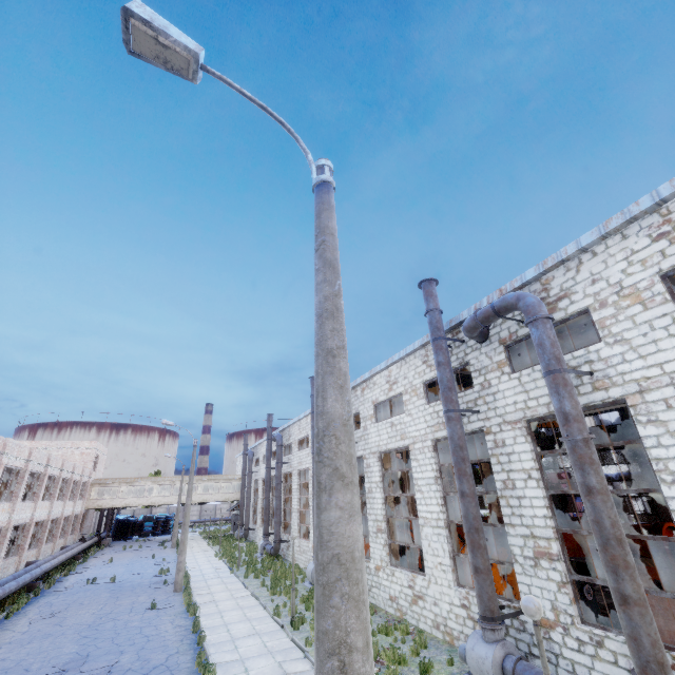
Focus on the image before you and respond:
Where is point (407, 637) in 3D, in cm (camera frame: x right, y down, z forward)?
(264, 1131, 1273)

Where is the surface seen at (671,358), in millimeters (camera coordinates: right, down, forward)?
(7480, 461, 7562)

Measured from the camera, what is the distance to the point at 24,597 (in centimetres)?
1955

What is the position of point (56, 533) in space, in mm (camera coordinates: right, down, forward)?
(-27066, 18840, 32500)

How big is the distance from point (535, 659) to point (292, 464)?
23341mm

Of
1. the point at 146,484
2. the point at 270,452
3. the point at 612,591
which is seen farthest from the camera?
the point at 146,484

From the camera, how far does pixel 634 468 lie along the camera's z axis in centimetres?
4166

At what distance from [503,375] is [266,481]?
2864 centimetres

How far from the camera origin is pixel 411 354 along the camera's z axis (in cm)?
1636

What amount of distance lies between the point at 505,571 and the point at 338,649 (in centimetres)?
1499

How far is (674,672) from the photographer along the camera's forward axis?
688cm

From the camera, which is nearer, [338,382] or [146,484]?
[338,382]

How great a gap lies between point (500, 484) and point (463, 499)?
4.54ft

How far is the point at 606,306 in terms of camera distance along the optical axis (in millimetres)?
8883

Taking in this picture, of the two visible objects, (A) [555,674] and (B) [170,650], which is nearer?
(A) [555,674]

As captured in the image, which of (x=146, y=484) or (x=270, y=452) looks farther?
(x=146, y=484)

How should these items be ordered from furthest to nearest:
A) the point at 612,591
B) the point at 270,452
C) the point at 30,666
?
the point at 270,452
the point at 30,666
the point at 612,591

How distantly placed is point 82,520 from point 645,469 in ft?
192

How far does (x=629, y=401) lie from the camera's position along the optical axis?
8172 millimetres

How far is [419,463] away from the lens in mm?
14844

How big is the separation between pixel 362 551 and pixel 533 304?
9.13 metres

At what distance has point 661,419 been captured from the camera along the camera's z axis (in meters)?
7.57

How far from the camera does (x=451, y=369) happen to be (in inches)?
496
